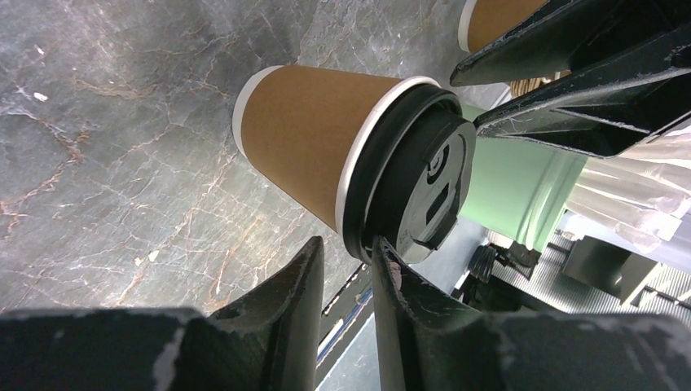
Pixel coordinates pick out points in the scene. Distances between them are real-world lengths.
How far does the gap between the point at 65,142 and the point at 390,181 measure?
0.418 feet

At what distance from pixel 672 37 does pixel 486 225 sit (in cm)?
21.3

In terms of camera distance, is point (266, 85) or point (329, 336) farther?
point (329, 336)

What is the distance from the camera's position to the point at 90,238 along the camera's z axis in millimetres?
158

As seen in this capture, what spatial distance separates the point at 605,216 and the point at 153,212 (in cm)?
28.3

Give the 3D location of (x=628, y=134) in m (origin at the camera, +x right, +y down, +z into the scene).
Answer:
(0.136, -0.030, 0.172)

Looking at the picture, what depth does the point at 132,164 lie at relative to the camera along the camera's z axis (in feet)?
0.522

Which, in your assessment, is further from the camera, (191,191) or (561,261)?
(561,261)

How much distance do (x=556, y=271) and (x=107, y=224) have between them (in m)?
4.622

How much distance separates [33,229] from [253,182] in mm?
107

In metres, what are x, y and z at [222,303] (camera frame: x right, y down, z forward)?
(-0.090, 0.074, 0.244)

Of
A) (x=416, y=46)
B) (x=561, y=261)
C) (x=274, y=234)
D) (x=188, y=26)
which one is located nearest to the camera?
(x=188, y=26)

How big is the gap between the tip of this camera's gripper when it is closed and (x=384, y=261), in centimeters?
4.3

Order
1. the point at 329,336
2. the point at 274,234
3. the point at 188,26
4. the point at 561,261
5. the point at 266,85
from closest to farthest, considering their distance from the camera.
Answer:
the point at 188,26 → the point at 266,85 → the point at 274,234 → the point at 329,336 → the point at 561,261

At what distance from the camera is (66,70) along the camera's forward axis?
0.128 metres

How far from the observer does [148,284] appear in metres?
0.192

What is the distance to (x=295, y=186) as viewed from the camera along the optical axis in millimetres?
161

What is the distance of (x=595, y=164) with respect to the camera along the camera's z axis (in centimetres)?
25.6

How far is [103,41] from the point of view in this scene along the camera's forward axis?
133 millimetres

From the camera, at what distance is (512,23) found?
1.037 feet

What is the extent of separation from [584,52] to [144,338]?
224mm

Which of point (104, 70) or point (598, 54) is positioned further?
point (598, 54)

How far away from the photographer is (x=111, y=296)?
177 mm

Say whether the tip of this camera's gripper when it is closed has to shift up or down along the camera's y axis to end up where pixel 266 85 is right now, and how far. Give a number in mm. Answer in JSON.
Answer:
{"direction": "up", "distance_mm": 74}

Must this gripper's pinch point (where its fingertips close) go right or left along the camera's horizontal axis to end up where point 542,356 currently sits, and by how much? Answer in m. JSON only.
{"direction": "right", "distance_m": 0.019}

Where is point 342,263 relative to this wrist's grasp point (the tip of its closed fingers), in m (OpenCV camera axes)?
(-0.007, 0.050, 0.215)

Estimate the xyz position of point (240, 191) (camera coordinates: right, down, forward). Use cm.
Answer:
(-6.8, -0.3, 21.7)
